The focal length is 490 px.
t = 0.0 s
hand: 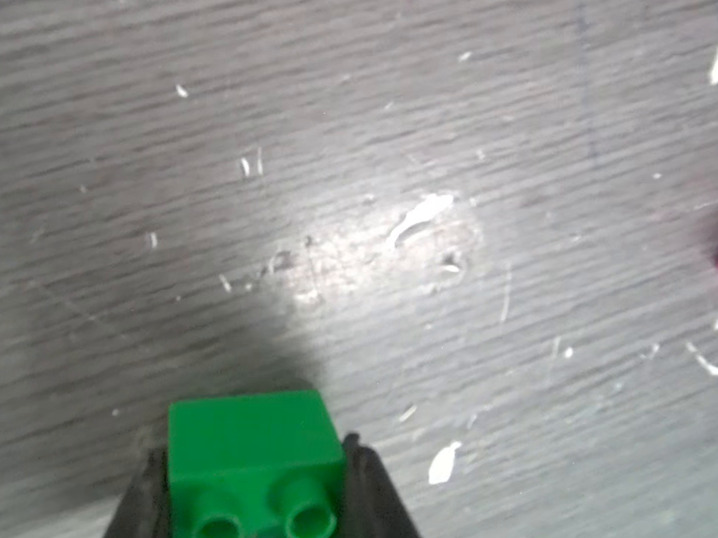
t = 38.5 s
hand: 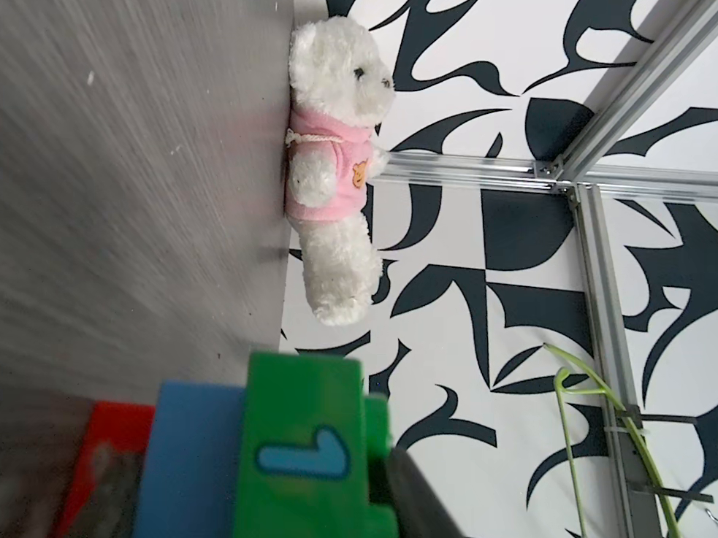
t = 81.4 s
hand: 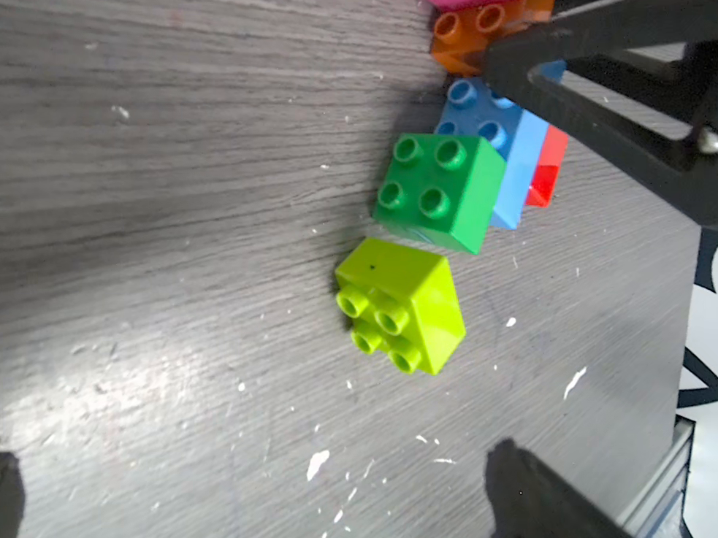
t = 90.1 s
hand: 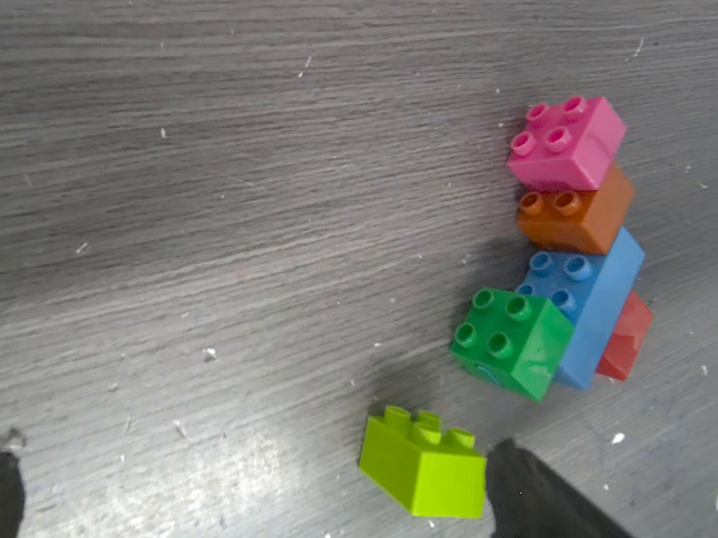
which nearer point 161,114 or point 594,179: Point 161,114.
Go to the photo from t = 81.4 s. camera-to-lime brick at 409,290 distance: 152 millimeters.
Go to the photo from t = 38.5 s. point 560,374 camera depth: 732 millimeters.
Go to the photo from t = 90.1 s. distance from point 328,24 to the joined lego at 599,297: 146 millimeters.
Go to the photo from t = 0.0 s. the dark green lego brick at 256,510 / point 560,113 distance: 90 millimeters.
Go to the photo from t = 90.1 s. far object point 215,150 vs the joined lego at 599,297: The joined lego at 599,297.
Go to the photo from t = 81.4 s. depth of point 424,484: 240 millimeters.
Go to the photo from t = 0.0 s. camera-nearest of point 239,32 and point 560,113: Point 239,32.
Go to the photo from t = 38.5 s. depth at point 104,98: 90 millimeters.
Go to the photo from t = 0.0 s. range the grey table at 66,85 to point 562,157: 95 millimeters.
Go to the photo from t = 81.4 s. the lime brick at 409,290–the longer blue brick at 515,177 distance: 58 millimeters.
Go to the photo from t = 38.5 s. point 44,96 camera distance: 69 millimeters.
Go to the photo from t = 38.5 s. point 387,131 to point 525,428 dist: 410 millimeters.
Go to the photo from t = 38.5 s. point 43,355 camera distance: 80 millimeters.
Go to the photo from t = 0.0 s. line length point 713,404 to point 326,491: 114 millimeters.
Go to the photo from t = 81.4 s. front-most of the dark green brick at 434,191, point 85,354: Point 85,354.
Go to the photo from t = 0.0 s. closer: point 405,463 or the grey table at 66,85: The grey table at 66,85.
